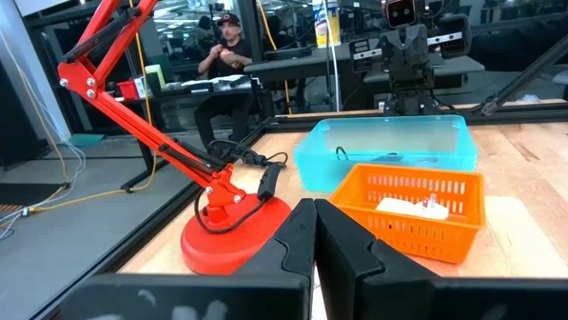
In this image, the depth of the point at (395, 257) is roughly 6 cm.
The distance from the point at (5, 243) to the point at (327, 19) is 261 cm.
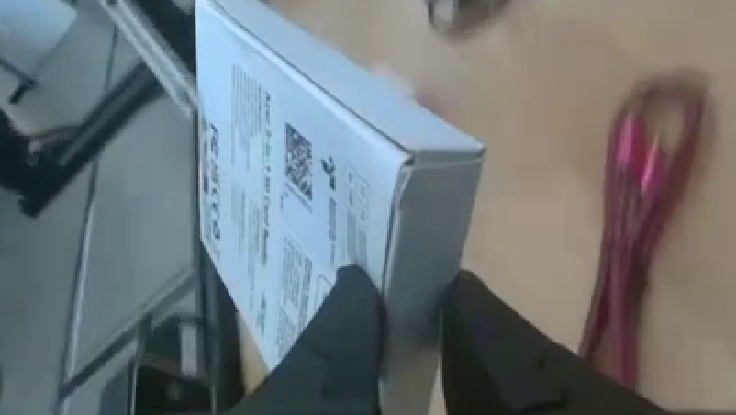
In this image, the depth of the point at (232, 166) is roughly 15 cm.
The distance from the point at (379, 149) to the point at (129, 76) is 63 cm.
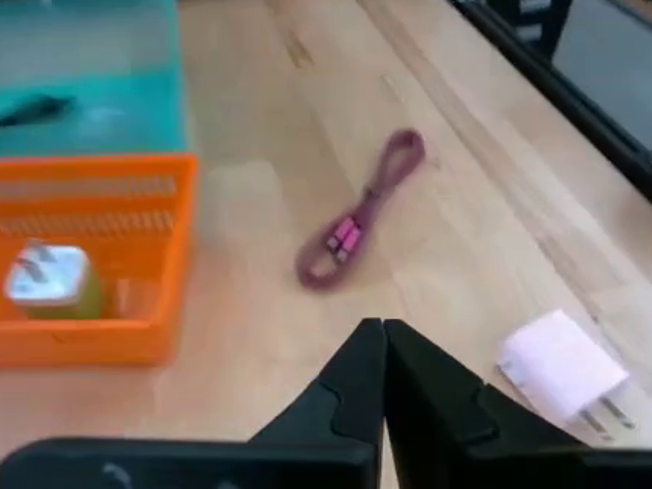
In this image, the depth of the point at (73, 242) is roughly 30 cm.
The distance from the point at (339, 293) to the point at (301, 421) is 22 cm.
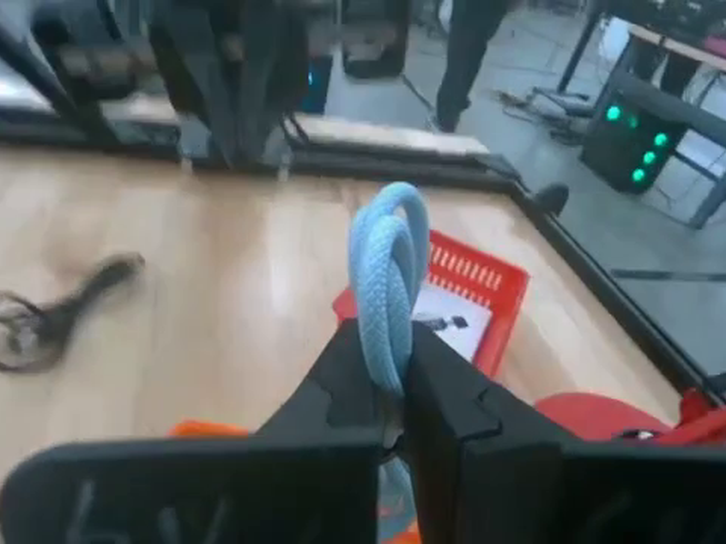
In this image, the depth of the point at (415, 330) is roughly 10 cm.
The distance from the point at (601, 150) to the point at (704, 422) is 369 cm.
